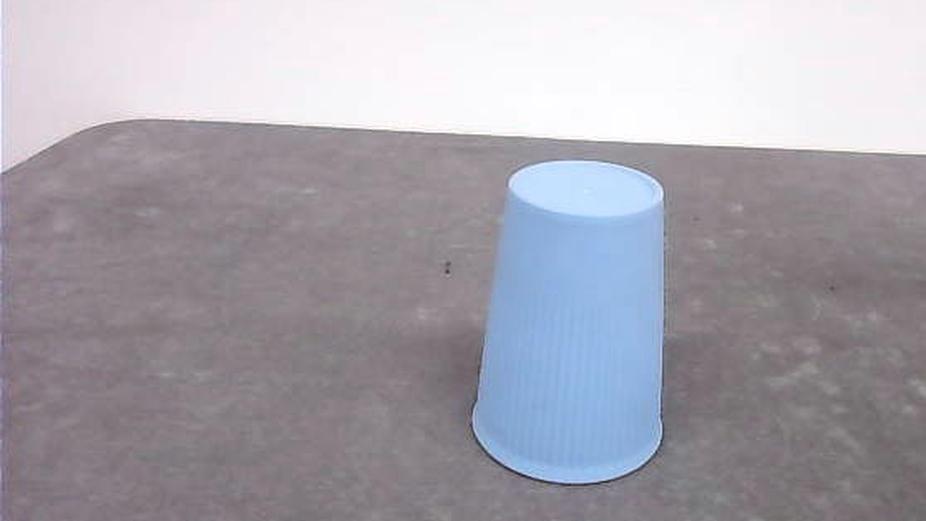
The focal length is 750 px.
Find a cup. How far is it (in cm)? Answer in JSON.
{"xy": [566, 410], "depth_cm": 28.6}
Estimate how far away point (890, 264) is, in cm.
49.5
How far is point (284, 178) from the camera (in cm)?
57.5
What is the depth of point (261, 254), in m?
0.461
